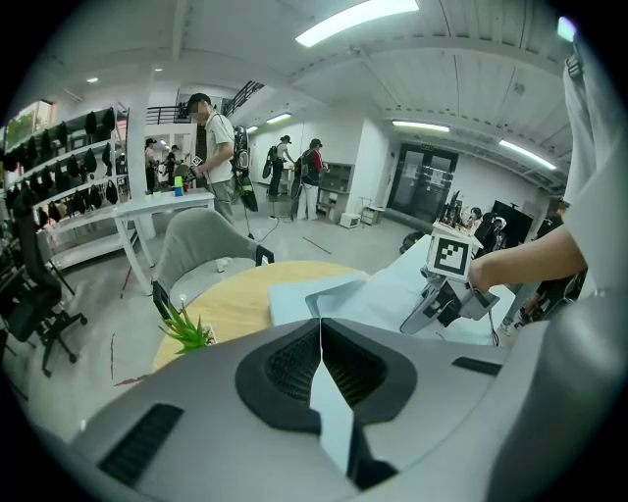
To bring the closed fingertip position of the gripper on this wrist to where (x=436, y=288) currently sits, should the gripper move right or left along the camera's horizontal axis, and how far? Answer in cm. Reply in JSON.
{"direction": "right", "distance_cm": 19.1}

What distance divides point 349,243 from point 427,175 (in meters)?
3.68

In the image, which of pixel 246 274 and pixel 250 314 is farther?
pixel 246 274

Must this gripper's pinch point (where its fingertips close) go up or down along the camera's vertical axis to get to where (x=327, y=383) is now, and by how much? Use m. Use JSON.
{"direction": "down", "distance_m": 0.107}

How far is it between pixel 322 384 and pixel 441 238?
0.894 feet

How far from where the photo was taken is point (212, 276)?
1286mm

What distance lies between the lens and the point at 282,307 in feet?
0.79

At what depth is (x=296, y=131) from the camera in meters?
3.50

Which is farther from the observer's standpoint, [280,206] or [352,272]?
[280,206]

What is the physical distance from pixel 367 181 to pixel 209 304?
3771mm

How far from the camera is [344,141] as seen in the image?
8.985 feet

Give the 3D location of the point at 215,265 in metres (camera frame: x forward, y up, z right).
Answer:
(1.420, -0.166, -1.087)

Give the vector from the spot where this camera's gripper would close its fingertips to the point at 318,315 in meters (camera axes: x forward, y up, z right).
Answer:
(0.185, -0.083, -0.003)

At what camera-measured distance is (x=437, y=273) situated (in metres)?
0.20

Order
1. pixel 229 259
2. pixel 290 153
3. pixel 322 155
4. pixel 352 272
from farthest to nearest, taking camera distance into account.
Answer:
pixel 290 153
pixel 322 155
pixel 229 259
pixel 352 272

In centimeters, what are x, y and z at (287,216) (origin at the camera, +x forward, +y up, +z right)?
(307.1, 71.7, -61.8)

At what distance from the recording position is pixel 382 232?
3.17 meters

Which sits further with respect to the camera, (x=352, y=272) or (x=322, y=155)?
(x=322, y=155)

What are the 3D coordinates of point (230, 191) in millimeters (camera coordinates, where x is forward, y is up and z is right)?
(1200, 536, -789)

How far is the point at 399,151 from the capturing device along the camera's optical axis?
3.83 m

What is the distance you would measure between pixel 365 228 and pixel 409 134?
312.1 centimetres

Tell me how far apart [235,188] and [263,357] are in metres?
1.54

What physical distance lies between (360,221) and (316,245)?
1907 millimetres

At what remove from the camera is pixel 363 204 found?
3459 millimetres

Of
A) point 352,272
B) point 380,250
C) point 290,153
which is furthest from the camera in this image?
point 290,153

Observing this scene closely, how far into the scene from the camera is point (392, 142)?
3328mm

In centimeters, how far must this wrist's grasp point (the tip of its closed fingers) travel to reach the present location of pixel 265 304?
24.3
